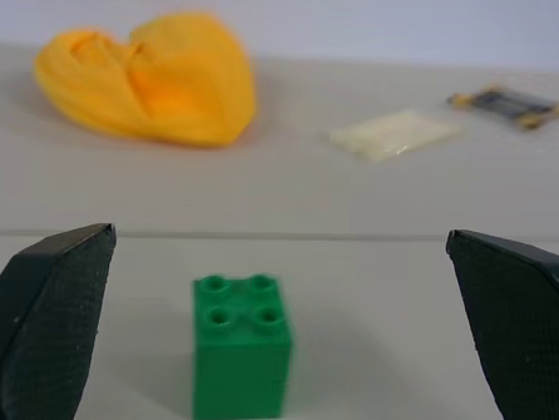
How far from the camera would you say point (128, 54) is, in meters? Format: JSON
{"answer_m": 0.381}

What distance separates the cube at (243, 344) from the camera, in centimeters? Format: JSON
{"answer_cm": 14.9}

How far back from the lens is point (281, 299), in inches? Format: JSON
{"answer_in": 6.4}

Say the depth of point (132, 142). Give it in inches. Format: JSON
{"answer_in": 13.8}

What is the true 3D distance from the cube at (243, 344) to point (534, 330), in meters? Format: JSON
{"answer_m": 0.091}

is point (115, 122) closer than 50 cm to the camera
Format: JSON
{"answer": true}

